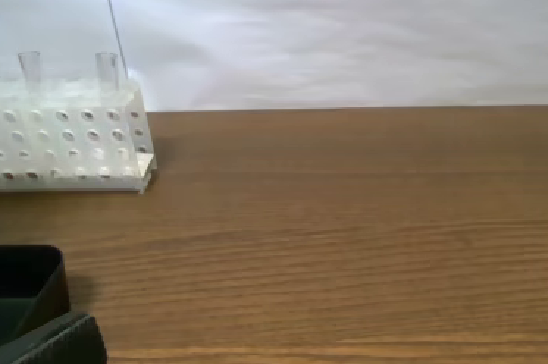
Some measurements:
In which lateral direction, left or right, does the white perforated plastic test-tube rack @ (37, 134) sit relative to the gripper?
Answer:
left
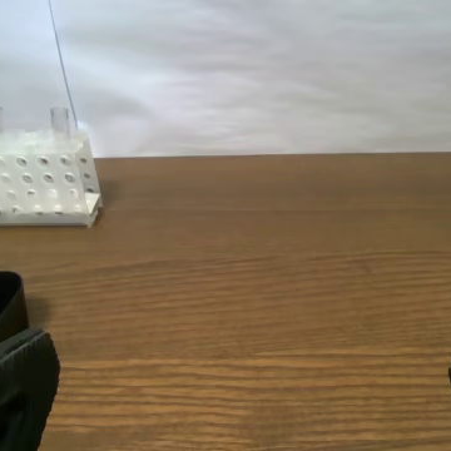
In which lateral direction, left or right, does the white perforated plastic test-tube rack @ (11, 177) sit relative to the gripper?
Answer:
left
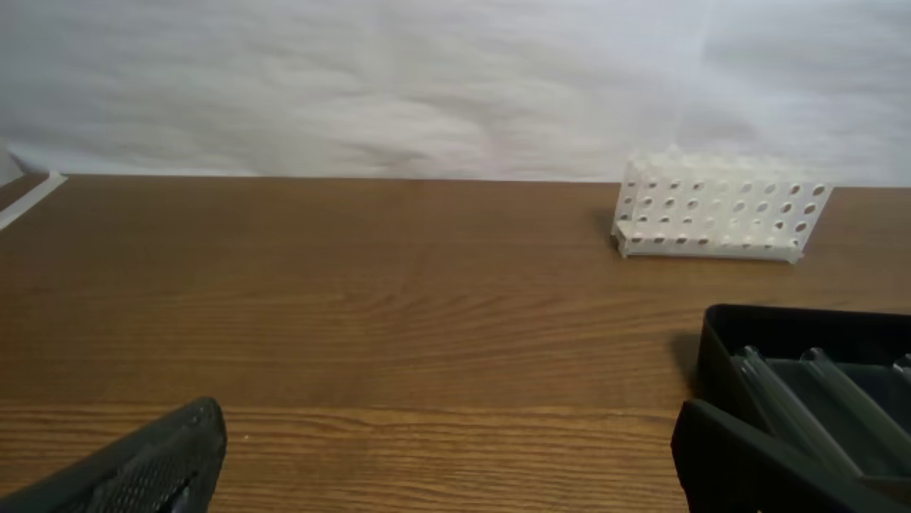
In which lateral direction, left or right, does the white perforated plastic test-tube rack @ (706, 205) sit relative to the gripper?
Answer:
right
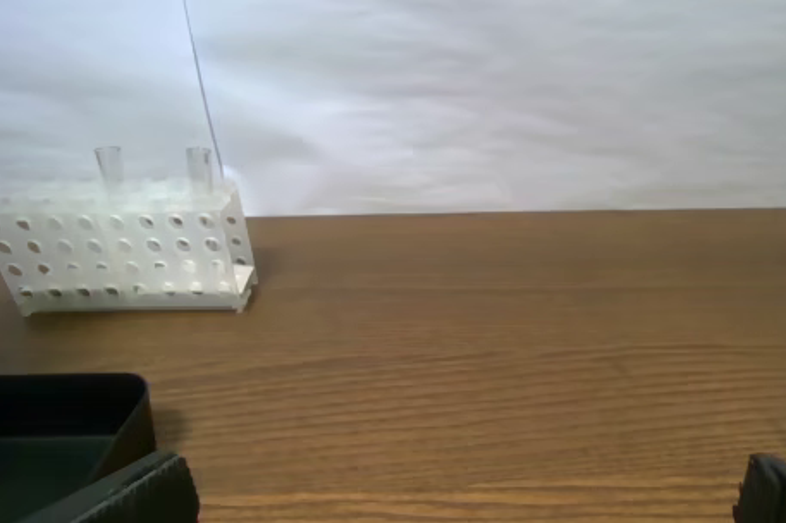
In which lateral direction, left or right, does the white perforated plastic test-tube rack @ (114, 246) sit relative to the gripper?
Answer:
left
